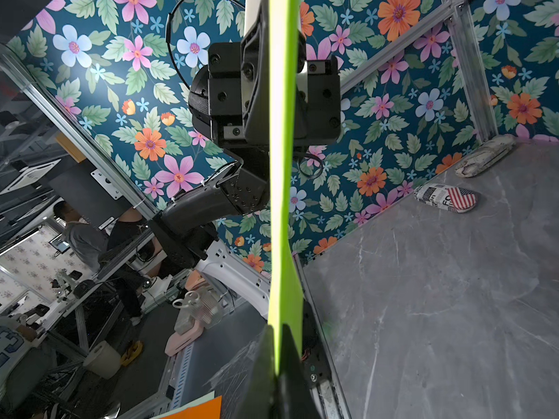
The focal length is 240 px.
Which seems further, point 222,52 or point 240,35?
point 240,35

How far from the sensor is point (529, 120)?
26.24 inches

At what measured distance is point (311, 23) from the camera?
0.627 meters

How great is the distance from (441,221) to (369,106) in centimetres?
37.1

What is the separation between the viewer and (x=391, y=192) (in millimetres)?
847

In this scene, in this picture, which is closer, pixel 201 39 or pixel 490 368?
pixel 490 368

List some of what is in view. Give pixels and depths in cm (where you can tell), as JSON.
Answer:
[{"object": "lime-green paper", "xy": [281, 218]}, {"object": "grey table", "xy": [449, 308], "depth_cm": 47.6}]

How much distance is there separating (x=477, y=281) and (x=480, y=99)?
0.559 metres

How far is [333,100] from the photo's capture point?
17.3 centimetres

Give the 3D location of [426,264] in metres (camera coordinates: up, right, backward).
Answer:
(-0.120, 0.345, -0.574)

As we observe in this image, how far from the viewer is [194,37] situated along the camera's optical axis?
1.967 feet

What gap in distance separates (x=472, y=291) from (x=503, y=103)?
1.844ft

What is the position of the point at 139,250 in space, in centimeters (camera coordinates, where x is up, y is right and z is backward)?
(-13.6, -50.2, -82.1)

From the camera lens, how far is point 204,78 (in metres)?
0.241

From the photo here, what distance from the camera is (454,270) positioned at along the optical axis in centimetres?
52.7

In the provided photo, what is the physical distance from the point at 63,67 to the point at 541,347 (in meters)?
1.104

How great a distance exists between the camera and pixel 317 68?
0.180 m

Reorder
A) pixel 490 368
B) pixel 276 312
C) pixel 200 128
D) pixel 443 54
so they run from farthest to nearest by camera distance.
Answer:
1. pixel 443 54
2. pixel 490 368
3. pixel 200 128
4. pixel 276 312
